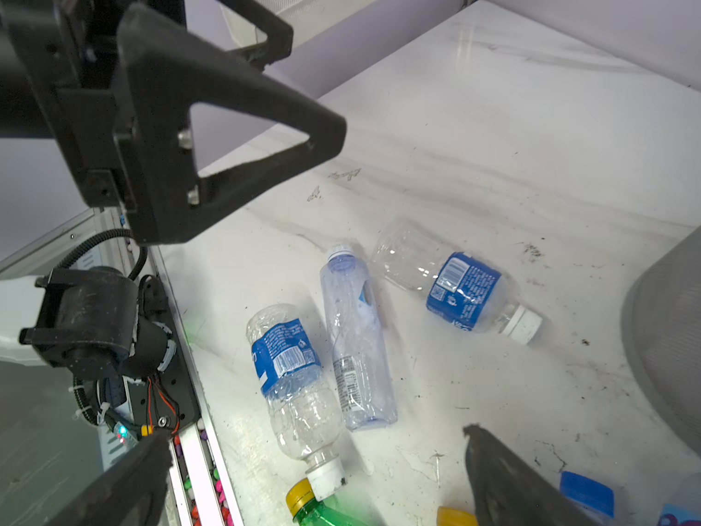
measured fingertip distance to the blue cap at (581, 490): 25.6 cm
